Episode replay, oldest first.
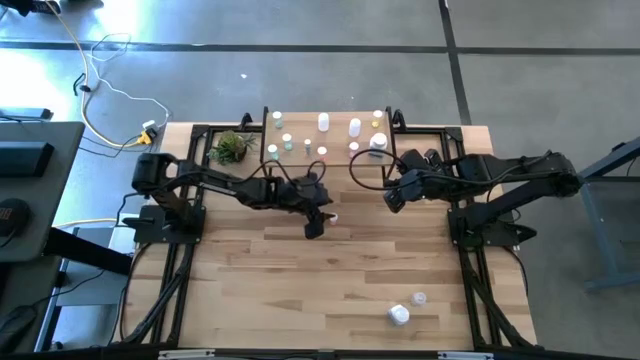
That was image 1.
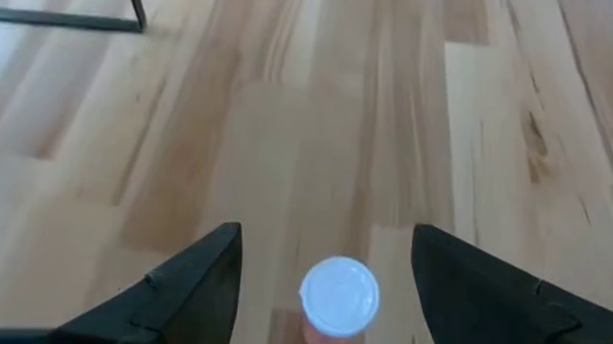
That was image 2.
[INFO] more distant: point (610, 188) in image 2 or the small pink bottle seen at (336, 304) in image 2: point (610, 188) in image 2
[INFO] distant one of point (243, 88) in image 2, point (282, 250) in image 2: point (243, 88) in image 2
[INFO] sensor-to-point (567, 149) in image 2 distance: 256 millimetres
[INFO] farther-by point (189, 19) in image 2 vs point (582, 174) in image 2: 54 millimetres
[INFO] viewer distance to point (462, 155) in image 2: 251 millimetres
